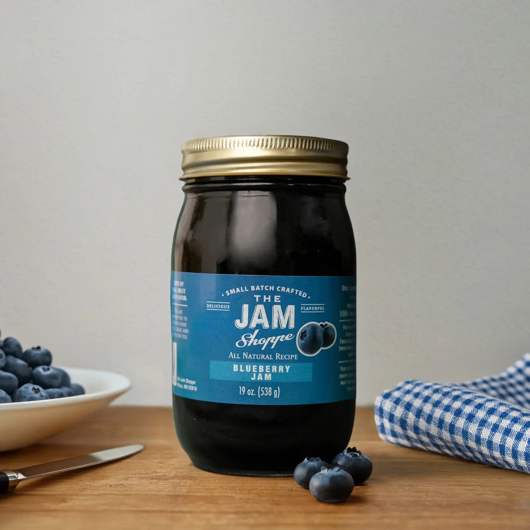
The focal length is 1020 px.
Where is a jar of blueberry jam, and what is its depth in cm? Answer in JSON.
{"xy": [263, 305], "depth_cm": 40.4}
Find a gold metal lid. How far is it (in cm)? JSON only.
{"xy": [263, 156], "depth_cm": 40.3}
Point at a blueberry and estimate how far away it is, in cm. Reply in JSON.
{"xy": [331, 485], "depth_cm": 38.1}
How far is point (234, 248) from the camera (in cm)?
40.5
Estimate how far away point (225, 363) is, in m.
0.41
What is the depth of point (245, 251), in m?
0.40
